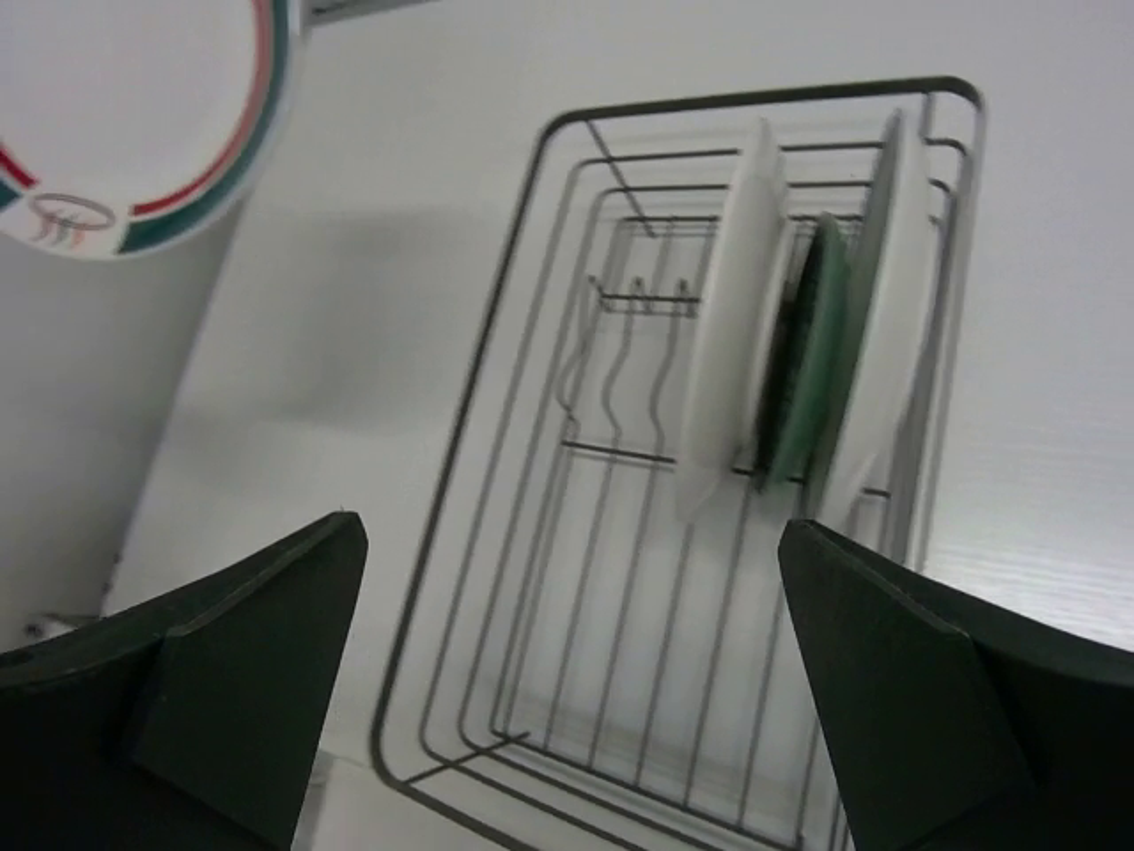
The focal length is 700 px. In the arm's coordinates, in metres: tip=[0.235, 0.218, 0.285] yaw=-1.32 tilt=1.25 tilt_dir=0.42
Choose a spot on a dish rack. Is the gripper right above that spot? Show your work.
Dish rack: pixel (596, 683)
Where the gripper would land: (804, 631)
Offset right in the image ≈ -0.128 m
Offset up in the image ≈ -0.026 m
Image right, in the arm's axes = (cos(yaw), sin(yaw)) = (cos(-1.32), sin(-1.32)) = (0.248, -0.969)
Image up, in the arm's axes = (-sin(yaw), cos(yaw)) = (0.969, 0.248)
Move = offset right × image right + offset up × image up = -0.128 × (0.248, -0.969) + (-0.026) × (0.969, 0.248) = (-0.057, 0.118) m
Goal = tip + move = (0.235, 0.218) + (-0.057, 0.118) = (0.178, 0.336) m
Length of the move = √((-0.057)² + 0.118²) = 0.131 m
Lined up (within 0.02 m)? 0.131 ≥ 0.02, so no
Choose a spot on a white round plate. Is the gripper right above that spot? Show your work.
White round plate: pixel (750, 257)
Where the gripper would land: (804, 631)
Offset right in the image ≈ 0.024 m, after correcting for the viewing angle (in raw pixels, the point is left of the landing spot)
Offset up in the image ≈ 0.131 m
Image right, in the arm's axes = (cos(yaw), sin(yaw)) = (cos(-1.32), sin(-1.32)) = (0.248, -0.969)
Image up, in the arm's axes = (-sin(yaw), cos(yaw)) = (0.969, 0.248)
Move = offset right × image right + offset up × image up = 0.024 × (0.248, -0.969) + 0.131 × (0.969, 0.248) = (0.133, 0.009) m
Goal = tip + move = (0.235, 0.218) + (0.133, 0.009) = (0.368, 0.227) m
Length of the move = √(0.133² + 0.009²) = 0.133 m
Lined up (within 0.02 m)? 0.133 ≥ 0.02, so no
